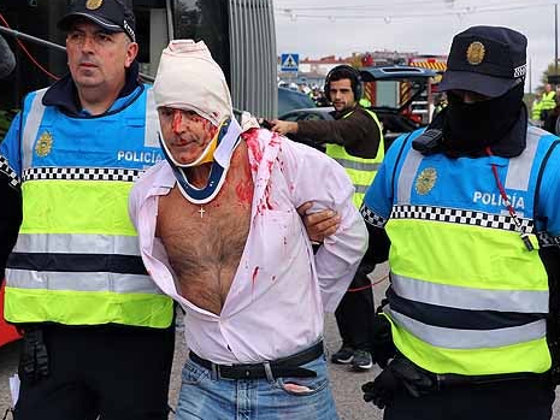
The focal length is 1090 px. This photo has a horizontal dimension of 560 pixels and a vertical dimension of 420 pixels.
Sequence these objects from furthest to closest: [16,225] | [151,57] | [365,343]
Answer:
[151,57] > [365,343] > [16,225]

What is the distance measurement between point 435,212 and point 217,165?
611mm

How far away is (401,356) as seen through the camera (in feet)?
10.0

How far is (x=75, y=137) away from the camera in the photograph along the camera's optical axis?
3.38 metres

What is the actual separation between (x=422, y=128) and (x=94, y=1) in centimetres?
110

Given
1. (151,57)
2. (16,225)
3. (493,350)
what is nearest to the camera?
(493,350)

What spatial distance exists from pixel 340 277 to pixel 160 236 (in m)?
0.52

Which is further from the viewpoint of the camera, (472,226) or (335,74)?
(335,74)

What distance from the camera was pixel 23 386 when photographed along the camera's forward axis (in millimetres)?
3353

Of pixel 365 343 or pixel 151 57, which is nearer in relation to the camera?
pixel 365 343

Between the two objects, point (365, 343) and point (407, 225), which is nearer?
point (407, 225)

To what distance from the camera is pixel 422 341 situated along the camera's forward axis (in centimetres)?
300

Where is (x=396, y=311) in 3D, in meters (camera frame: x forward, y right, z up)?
(3.11, 0.32, -0.28)

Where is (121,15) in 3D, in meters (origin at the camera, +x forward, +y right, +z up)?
(3.45, -0.51, 0.62)

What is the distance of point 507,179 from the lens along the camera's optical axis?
118 inches

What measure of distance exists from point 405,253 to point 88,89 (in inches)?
44.6

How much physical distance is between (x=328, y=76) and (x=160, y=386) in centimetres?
485

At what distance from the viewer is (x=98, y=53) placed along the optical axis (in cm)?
339

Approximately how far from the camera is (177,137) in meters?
2.94

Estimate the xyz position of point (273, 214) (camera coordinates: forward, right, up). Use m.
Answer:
(2.95, -0.02, -0.01)

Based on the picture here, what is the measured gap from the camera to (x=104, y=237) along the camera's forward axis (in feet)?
10.7

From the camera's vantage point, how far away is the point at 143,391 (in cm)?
328

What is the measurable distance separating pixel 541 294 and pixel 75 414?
1428 mm
